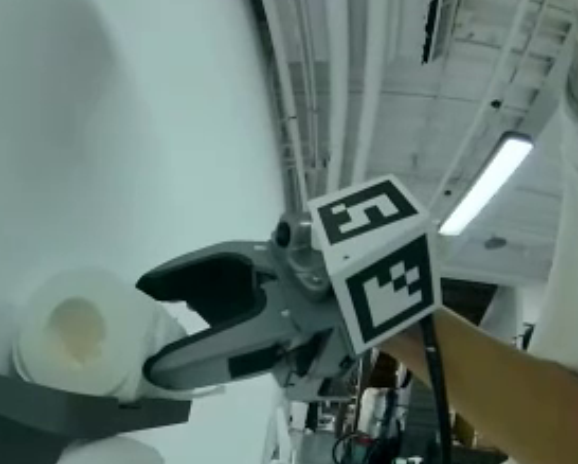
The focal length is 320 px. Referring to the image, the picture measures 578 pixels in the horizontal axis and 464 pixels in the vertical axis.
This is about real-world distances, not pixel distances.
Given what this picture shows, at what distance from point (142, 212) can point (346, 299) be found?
0.860ft

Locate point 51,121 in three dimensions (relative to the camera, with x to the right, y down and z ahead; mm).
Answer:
(-165, -98, 204)

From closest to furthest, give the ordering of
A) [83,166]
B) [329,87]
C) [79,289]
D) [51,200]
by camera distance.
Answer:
[79,289]
[51,200]
[83,166]
[329,87]

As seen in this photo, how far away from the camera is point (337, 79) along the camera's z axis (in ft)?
5.55

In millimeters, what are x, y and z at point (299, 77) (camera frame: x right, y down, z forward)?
(87, -755, 1689)

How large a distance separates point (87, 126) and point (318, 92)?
5.504 feet

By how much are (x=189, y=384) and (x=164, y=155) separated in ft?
1.09

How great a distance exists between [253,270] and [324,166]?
208.3cm

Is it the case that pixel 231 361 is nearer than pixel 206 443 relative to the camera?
Yes

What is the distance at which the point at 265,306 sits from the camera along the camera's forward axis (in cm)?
18.8

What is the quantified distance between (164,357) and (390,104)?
2.29 meters

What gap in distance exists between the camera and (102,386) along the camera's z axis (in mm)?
129

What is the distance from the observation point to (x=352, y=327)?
0.591 feet

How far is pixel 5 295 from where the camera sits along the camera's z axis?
0.14 metres

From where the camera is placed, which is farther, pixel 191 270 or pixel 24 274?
pixel 191 270

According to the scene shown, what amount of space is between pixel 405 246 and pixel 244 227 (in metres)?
0.75

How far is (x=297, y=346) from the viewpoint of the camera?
0.19m

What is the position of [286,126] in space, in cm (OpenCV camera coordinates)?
(0.7, -57.0, 187.6)

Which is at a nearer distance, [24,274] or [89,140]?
[24,274]

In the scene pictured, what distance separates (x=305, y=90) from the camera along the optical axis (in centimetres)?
174.5

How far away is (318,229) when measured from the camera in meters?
0.20

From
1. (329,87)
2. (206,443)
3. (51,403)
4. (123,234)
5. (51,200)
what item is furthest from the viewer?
(329,87)

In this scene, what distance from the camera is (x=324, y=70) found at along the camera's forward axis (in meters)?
1.66
